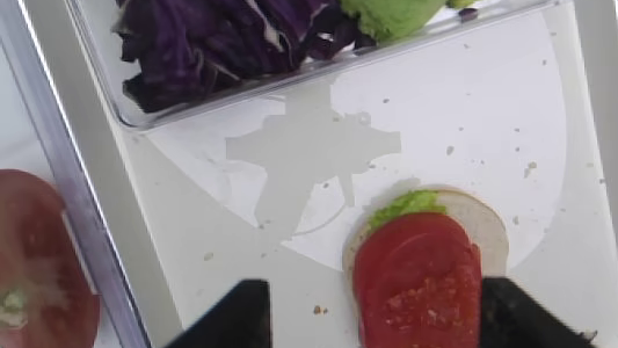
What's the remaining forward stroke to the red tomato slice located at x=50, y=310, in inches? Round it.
It's 4 in.
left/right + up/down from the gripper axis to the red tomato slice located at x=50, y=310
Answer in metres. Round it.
Go 0.14 m to the left and 0.07 m down.
